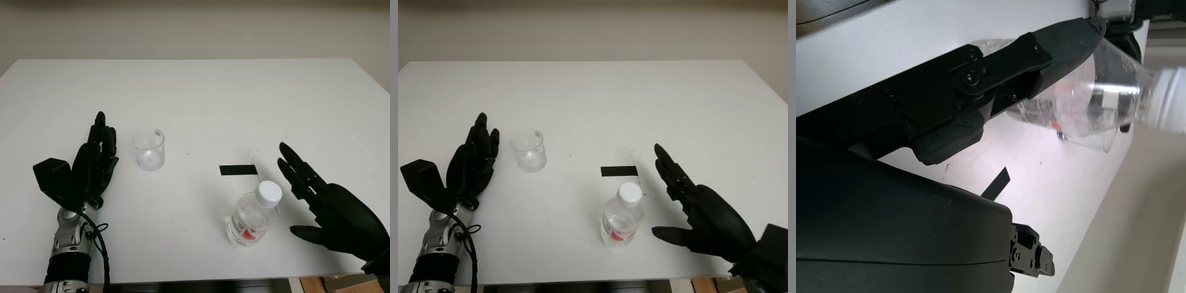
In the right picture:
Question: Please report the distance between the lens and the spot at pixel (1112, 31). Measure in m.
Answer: 0.343 m

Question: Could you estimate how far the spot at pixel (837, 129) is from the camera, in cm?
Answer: 6.2 cm

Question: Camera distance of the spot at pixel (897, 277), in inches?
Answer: 2.2 in

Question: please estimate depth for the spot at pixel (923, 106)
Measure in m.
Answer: 0.069 m

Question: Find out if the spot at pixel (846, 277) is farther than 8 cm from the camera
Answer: no

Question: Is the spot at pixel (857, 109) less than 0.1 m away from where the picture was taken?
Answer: yes

